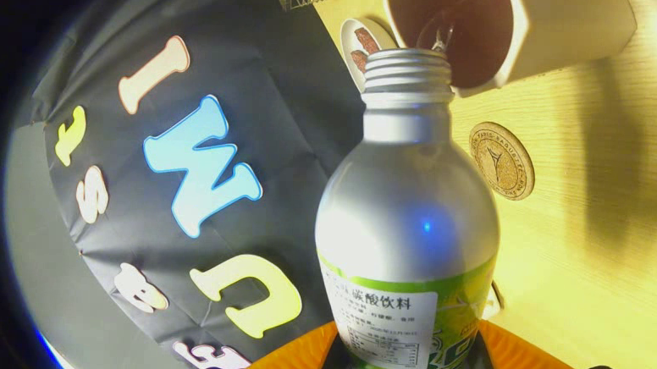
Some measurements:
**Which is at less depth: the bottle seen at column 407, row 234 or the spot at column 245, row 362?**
The bottle seen at column 407, row 234 is closest.

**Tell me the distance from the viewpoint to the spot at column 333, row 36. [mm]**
Close to 580 millimetres.

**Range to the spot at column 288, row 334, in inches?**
Roughly 30.7 inches from the viewpoint.

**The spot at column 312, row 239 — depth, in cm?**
Looks like 73.4 centimetres.

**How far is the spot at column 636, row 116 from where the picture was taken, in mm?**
I'd say 84 millimetres.

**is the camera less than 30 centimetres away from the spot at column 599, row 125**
yes

